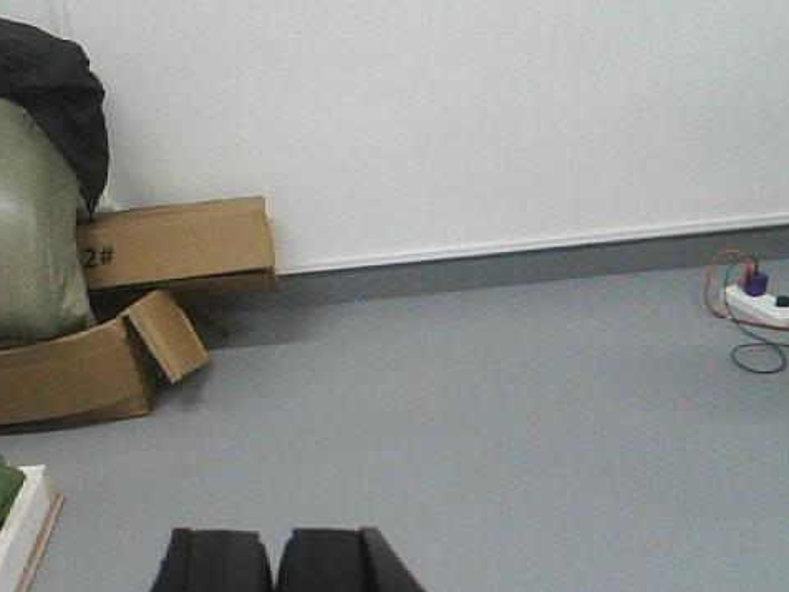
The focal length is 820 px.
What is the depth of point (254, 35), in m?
2.067
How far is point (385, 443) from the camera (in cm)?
174.8
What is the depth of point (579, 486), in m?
1.546
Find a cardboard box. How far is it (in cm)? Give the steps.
Pixel: (203, 249)
Edges: (172, 207), (181, 297)
Apparent size = sqrt((181 - 172)**2 + (297 - 207)**2) = 90 px
Actual size ~ 24.6 cm
Depth = focal length * actual size / apparent size = 820 * 24.6 / 90 = 224.1 cm
